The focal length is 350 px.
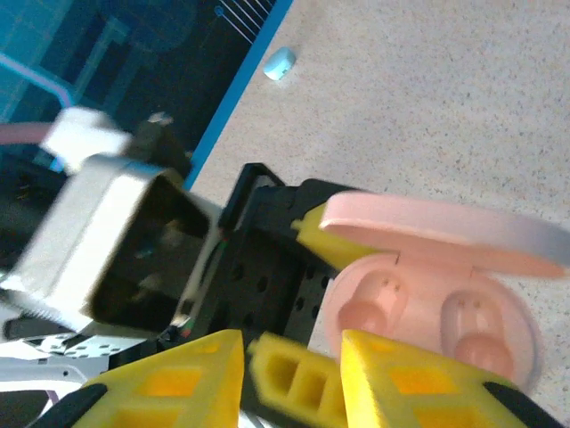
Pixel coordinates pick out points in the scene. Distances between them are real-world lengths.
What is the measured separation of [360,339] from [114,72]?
0.68 metres

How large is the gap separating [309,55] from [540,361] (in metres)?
0.61

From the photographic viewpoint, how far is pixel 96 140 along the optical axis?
105 mm

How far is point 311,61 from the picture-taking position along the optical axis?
598 millimetres

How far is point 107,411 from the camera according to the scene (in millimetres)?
56

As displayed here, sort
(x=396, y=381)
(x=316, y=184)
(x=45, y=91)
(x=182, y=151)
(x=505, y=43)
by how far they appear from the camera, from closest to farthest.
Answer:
(x=396, y=381), (x=182, y=151), (x=316, y=184), (x=505, y=43), (x=45, y=91)

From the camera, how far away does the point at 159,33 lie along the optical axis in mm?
636

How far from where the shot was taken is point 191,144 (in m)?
0.75

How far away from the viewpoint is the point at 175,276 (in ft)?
0.35

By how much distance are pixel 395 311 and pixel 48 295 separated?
0.09 metres

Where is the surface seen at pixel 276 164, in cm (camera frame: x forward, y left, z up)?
(56.5, 1.6, 8.6)

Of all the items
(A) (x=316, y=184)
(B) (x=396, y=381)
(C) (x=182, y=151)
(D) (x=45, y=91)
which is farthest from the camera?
(D) (x=45, y=91)

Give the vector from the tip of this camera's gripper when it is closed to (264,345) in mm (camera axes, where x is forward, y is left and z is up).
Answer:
(21, 8, -7)

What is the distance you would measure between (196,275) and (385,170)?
0.35 m

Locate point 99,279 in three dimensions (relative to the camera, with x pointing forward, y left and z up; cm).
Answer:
(7.7, 4.1, -1.4)

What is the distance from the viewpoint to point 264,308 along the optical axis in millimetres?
145

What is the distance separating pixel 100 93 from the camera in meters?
0.61

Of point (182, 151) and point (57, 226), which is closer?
point (57, 226)

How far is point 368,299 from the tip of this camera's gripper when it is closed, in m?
0.03

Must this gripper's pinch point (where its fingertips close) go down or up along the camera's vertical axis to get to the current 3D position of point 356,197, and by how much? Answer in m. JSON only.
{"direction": "up", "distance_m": 0.039}

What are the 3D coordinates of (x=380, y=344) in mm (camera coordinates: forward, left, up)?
(79, -22, -29)

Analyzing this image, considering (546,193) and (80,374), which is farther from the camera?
(80,374)

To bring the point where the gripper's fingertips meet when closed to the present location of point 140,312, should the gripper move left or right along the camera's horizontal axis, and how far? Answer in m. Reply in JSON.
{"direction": "left", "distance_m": 0.041}

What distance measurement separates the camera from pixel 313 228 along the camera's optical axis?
0.411 ft

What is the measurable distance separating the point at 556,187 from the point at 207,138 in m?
0.61

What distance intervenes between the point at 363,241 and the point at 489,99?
1.230 feet

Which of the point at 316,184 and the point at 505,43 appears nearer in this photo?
the point at 316,184
